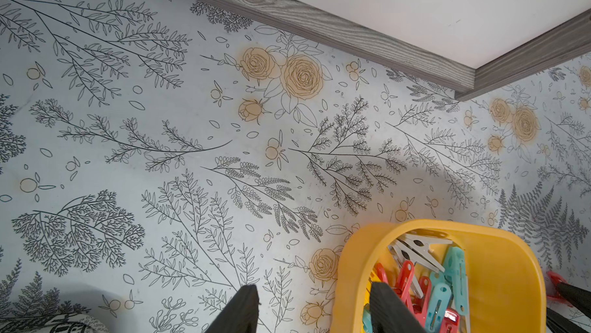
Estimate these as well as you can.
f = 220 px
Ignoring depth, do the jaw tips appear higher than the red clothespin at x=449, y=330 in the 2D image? Yes.
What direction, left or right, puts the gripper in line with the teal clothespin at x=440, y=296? Going by the photo, right.
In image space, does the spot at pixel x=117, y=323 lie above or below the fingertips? In the image, the spot at pixel x=117, y=323 is below the fingertips.
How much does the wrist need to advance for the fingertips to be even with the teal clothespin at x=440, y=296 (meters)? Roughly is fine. 0.07 meters in the pointing direction.
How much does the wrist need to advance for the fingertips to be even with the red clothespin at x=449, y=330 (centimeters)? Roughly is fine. 5 centimeters from the fingertips.
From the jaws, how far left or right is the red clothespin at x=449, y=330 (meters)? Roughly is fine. It comes to 0.12 meters to the right.
